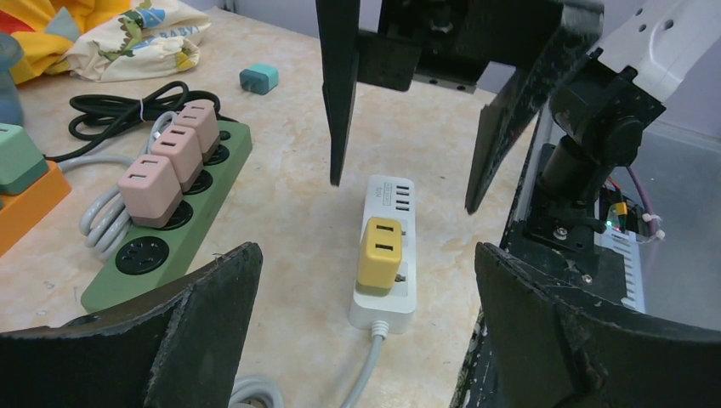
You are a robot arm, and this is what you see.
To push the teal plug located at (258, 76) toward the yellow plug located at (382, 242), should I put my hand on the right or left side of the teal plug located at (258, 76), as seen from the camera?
Left.
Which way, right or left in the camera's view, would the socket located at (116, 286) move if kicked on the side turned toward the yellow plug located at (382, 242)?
Left.
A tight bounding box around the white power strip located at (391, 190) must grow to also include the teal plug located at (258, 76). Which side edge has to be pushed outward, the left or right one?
Left.
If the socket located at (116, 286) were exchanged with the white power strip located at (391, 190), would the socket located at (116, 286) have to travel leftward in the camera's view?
No.
